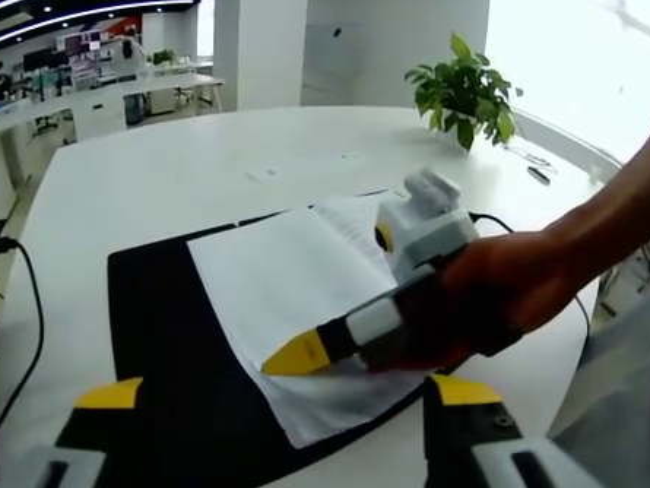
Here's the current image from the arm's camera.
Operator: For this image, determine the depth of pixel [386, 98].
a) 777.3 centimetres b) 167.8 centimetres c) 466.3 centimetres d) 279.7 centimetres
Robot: d
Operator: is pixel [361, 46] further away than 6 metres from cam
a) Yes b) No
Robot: b
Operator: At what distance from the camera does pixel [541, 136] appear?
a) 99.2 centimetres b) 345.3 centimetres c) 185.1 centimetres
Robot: c
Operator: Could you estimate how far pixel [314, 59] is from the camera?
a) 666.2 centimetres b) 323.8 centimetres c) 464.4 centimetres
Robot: b
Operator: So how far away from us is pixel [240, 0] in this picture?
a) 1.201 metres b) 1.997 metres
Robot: b
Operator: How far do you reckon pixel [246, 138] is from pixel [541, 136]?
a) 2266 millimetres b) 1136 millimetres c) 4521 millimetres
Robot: a
